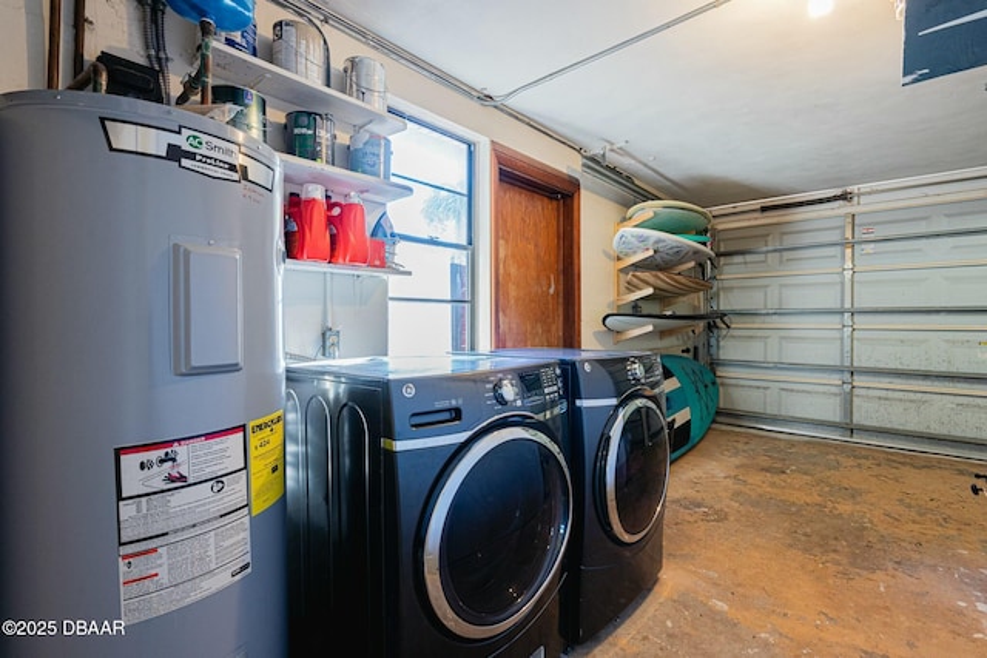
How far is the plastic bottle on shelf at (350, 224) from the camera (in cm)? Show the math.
Endpoints: (350, 193), (354, 264)
True size ≈ 27.5 cm
Size in pixels = √((354 − 350)² + (264 − 193)²) = 71 px
Focal length ≈ 450 px
Depth = focal length × true size ÷ size in pixels = 450 × 27.5 ÷ 71 = 174.3 cm
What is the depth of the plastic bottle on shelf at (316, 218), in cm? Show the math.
Endpoints: (316, 183), (313, 261)
True size ≈ 28.3 cm
Size in pixels = √((316 − 313)² + (261 − 183)²) = 78 px
Depth = focal length × true size ÷ size in pixels = 450 × 28.3 ÷ 78 = 163.3 cm
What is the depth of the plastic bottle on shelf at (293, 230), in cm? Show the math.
Endpoints: (292, 192), (292, 259)
True size ≈ 23.9 cm
Size in pixels = 259 − 192 = 67 px
Depth = focal length × true size ÷ size in pixels = 450 × 23.9 ÷ 67 = 160.5 cm
